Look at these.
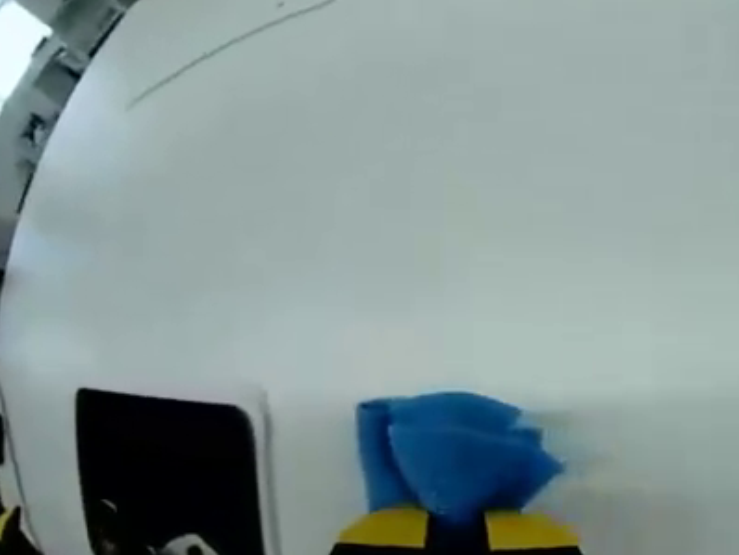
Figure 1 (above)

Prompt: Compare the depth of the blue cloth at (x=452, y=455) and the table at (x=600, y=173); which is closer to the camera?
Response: blue cloth

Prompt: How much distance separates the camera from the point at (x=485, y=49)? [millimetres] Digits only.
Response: 207

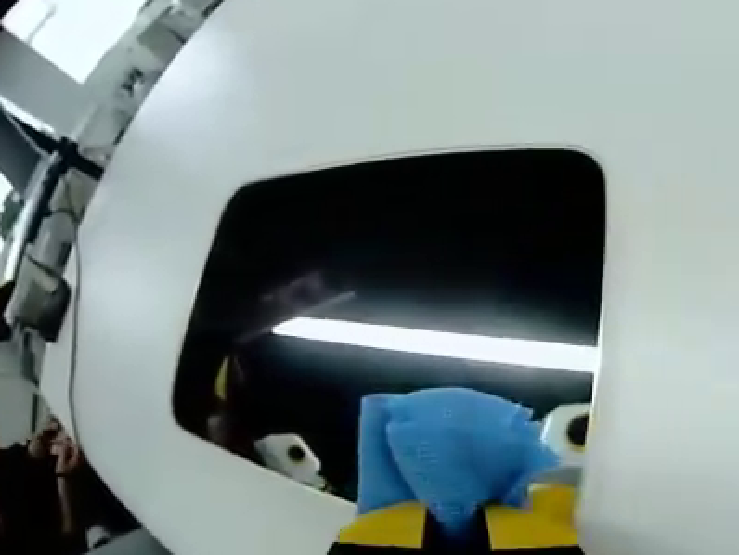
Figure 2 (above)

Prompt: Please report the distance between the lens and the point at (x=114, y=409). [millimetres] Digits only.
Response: 274

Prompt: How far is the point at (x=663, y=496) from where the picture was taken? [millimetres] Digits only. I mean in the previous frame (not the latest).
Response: 107

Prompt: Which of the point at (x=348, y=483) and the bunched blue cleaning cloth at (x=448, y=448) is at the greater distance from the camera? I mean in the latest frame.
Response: point at (x=348, y=483)

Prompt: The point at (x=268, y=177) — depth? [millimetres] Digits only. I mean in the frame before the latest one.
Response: 235

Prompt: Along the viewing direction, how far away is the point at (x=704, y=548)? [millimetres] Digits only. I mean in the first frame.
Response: 89

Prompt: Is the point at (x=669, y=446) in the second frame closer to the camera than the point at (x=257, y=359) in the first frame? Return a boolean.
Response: True

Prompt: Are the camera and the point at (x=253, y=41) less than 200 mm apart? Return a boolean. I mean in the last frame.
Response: False

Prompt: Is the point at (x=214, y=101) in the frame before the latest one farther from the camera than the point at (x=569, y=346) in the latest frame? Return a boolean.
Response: True

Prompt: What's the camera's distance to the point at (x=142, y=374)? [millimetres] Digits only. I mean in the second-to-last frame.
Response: 237

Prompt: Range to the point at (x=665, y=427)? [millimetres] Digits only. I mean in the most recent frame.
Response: 95

